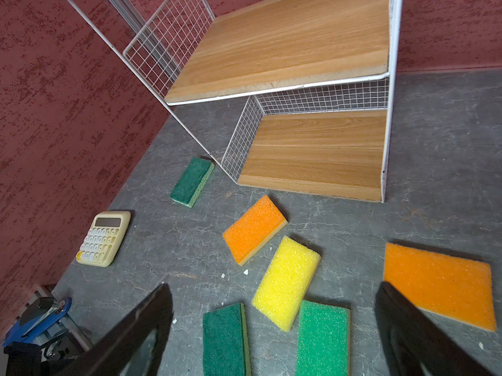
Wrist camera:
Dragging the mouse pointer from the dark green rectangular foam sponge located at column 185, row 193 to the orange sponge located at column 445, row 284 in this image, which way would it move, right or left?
right
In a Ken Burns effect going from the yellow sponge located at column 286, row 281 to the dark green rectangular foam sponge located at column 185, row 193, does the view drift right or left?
left
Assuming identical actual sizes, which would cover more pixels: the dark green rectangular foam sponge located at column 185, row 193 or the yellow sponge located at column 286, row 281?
the yellow sponge
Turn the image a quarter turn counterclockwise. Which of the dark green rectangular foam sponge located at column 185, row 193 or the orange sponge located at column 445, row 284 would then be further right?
the orange sponge
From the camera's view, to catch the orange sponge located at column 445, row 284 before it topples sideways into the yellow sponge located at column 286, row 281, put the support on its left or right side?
left
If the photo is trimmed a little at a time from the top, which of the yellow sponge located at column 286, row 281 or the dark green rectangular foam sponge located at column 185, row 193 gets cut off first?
the dark green rectangular foam sponge
